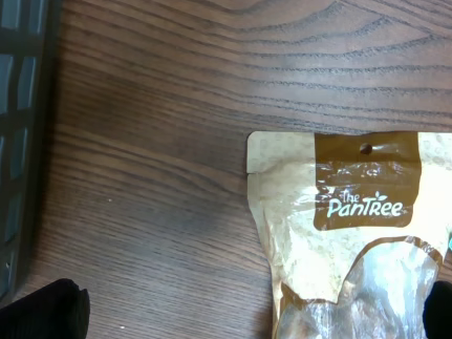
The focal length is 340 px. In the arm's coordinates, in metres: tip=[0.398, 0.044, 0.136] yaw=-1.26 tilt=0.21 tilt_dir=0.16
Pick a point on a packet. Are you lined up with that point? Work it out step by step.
Packet: at (361, 198)
Where the gripper would land: (237, 177)
Offset right in the image ≈ 0.079 m
Offset up in the image ≈ -0.009 m
Image right, in the arm's axes = (cos(yaw), sin(yaw)) = (cos(-1.26), sin(-1.26)) = (0.306, -0.952)
Image up, in the arm's axes = (-sin(yaw), cos(yaw)) = (0.952, 0.306)
Move = offset right · image right + offset up · image up = 0.079 · (0.306, -0.952) + (-0.009) · (0.952, 0.306) = (0.016, -0.078) m
New position = tip + move = (0.398, 0.044) + (0.016, -0.078) = (0.414, -0.034) m
Length of the move = √(0.016² + (-0.078)²) = 0.080 m
Lined up (within 0.02 m)? 0.080 ≥ 0.02, so no
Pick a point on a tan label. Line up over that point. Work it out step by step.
Tan label: at (367, 164)
Where the gripper would land: (237, 177)
Offset right in the image ≈ 0.082 m
Offset up in the image ≈ 0.013 m
Image right, in the arm's axes = (cos(yaw), sin(yaw)) = (cos(-1.26), sin(-1.26)) = (0.306, -0.952)
Image up, in the arm's axes = (-sin(yaw), cos(yaw)) = (0.952, 0.306)
Move = offset right · image right + offset up · image up = 0.082 · (0.306, -0.952) + 0.013 · (0.952, 0.306) = (0.037, -0.074) m
New position = tip + move = (0.398, 0.044) + (0.037, -0.074) = (0.435, -0.030) m
Length of the move = √(0.037² + (-0.074)²) = 0.083 m
Lined up before the move (within 0.02 m)? 0.083 ≥ 0.02, so no
